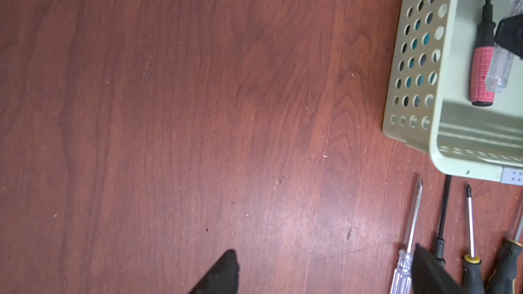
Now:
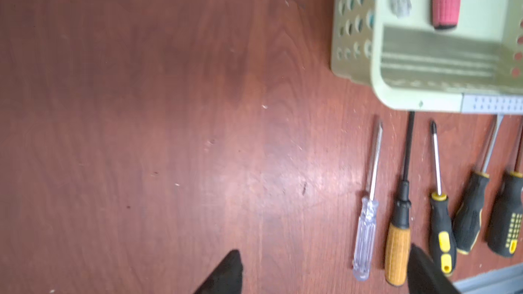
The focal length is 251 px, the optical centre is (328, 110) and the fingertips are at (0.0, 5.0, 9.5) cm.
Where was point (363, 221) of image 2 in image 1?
[400, 274]
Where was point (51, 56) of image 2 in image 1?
[180, 102]
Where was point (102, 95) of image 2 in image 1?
[207, 134]
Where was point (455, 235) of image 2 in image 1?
out of view
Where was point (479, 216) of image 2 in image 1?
[512, 286]
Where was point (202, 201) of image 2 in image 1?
[264, 233]
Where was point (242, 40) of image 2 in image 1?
[315, 101]
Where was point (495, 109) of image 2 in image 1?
out of view
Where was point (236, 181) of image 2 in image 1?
[293, 218]
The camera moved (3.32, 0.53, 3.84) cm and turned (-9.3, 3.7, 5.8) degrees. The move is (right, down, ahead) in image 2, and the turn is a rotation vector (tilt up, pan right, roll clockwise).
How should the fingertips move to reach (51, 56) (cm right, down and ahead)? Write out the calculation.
In image 1: (180, 102)
Lens distortion: small
Without the rotation = (180, 102) rotated by (9.3, -3.7, -5.8) degrees = (153, 76)
Shift in x = 153 - 51 = 102 px
Pixels from centre = 153 - 328 = -175 px
Depth = (focal length * move right - pixels from centre * move ahead) / shift = (251 * 3.32 - (-175) * 3.84) / 102 = (833.32 - (-672)) / 102 = 1505.32 / 102 = 14.8 cm
Right of the camera ~ -16.4 cm
Down from the camera ~ -3.0 cm
From the fingertips = (right, down, depth) - fingertips = (-16.4, -3.0, 14.8) - (0.0, 5.0, 9.5) = (-16.4, -8.0, 5.3) cm
If I closed now, would that point be between the fingertips? no
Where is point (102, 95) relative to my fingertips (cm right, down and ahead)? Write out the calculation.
In image 1: (207, 134)
Lens distortion: small
Without the rotation = (207, 134) rotated by (9.3, -3.7, -5.8) degrees = (188, 107)
Shift in x = 188 - 102 = 86 px
Pixels from centre = 188 - 328 = -140 px
Depth = (focal length * move right - pixels from centre * move ahead) / shift = (251 * 3.32 - (-140) * 3.84) / 86 = (833.32 - (-537.6)) / 86 = 1370.92 / 86 = 15.9 cm
Right of the camera = (x - centre x) * depth / focal length = (102 - 328) * 15.9 / 251 = -14.3 cm
Down from the camera = (y - centre y) * depth / focal length = (95 - 110) * 15.9 / 251 = -1.0 cm
From the fingertips = (right, down, depth) - fingertips = (-14.3, -1.0, 15.9) - (0.0, 5.0, 9.5) = (-14.3, -6.0, 6.4) cm
If I closed now, would that point be between the fingertips? no
